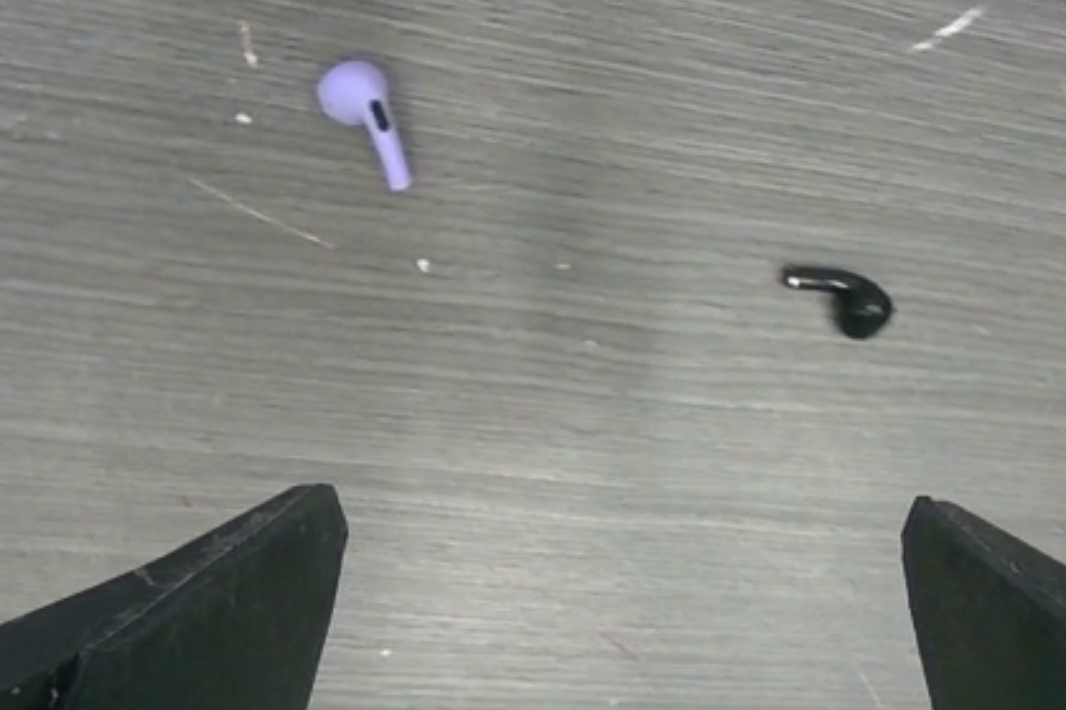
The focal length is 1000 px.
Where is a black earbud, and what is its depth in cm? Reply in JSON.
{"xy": [863, 306], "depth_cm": 27.7}
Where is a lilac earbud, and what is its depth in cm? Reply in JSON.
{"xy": [354, 95], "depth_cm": 23.7}
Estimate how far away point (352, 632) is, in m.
0.272
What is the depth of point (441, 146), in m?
0.254
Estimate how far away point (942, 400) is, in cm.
29.8
